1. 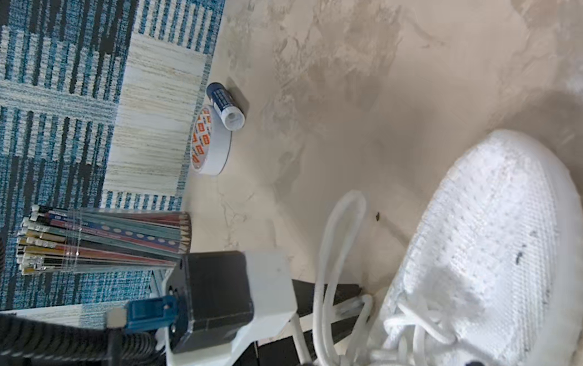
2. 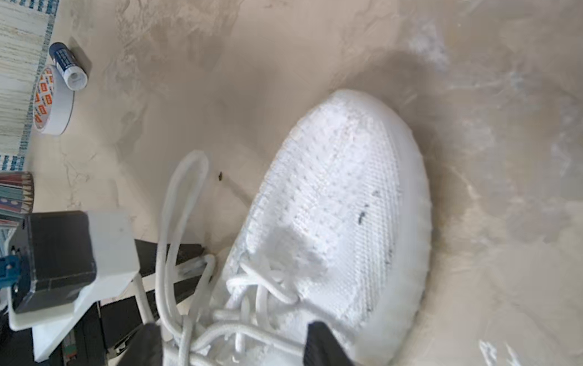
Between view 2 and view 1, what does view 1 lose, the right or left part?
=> Right
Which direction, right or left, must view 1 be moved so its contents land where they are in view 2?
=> Left
